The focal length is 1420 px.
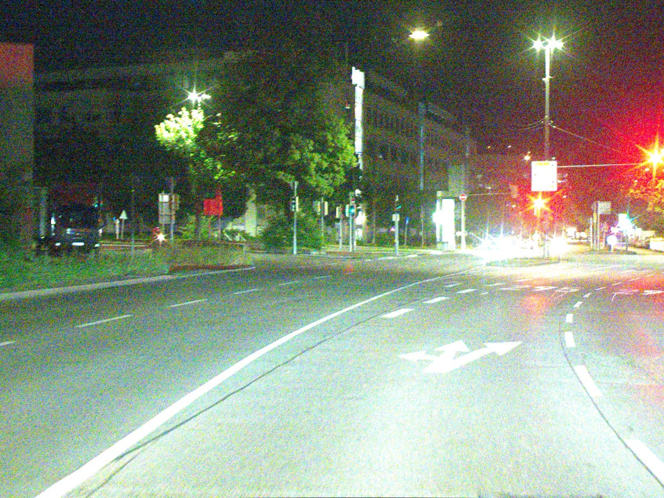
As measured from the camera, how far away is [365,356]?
17873mm

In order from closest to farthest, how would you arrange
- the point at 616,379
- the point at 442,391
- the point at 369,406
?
1. the point at 369,406
2. the point at 442,391
3. the point at 616,379

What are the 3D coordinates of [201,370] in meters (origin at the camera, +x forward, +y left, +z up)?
(15.62, 1.44, -1.32)

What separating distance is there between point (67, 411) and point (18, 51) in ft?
231

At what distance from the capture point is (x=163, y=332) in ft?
68.9

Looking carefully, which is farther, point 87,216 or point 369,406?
point 87,216

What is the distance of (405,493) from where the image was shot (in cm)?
853

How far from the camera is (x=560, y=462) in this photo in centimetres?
971

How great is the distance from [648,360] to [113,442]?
31.3 feet

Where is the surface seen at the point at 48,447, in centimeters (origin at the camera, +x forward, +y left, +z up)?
(1002, 199, -138)

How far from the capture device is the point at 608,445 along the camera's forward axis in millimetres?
10499

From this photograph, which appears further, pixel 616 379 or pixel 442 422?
pixel 616 379

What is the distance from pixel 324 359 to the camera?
57.0 ft

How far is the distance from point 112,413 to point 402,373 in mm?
4580

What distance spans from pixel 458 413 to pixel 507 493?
12.3 ft

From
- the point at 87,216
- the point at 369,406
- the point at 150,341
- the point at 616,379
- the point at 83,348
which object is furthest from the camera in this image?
the point at 87,216

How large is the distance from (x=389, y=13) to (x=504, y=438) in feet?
65.1

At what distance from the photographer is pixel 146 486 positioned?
8.66m

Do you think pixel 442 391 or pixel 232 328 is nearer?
pixel 442 391

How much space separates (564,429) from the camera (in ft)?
37.4

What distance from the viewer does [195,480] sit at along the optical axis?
29.4 ft

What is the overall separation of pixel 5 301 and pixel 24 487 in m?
18.9

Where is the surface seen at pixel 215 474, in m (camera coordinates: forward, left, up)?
(9.16, 0.75, -1.44)
